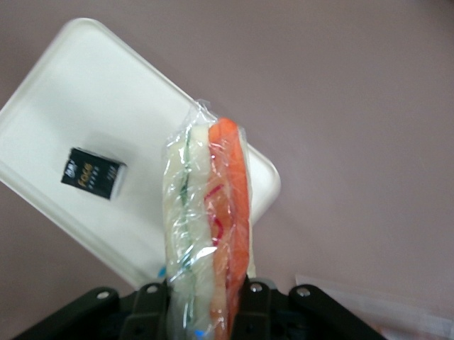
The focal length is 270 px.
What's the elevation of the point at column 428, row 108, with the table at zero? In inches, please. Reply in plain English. The point at column 428, row 108 is 0.0 inches above the table.
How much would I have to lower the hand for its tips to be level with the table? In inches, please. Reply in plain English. The tool tip's height over the table is 10.1 inches.
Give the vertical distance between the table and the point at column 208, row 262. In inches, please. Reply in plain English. Measured up from the table, the point at column 208, row 262 is at 11.5 inches.
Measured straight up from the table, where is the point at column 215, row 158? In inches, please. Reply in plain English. The point at column 215, row 158 is 10.6 inches above the table.
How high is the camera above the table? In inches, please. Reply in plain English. The lens's height over the table is 16.2 inches.
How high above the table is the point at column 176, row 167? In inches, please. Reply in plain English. Measured up from the table, the point at column 176, row 167 is at 10.6 inches.
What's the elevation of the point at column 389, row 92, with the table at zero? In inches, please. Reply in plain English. Measured up from the table, the point at column 389, row 92 is at 0.0 inches.
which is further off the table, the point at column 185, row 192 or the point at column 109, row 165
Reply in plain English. Of the point at column 185, row 192 and the point at column 109, row 165, the point at column 185, row 192 is higher.
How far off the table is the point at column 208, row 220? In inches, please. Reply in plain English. Measured up from the table, the point at column 208, row 220 is at 11.1 inches.
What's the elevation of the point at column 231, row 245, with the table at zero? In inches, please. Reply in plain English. Relative to the table, the height of the point at column 231, row 245 is 11.3 inches.
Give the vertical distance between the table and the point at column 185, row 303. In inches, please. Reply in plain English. Measured up from the table, the point at column 185, row 303 is at 11.8 inches.
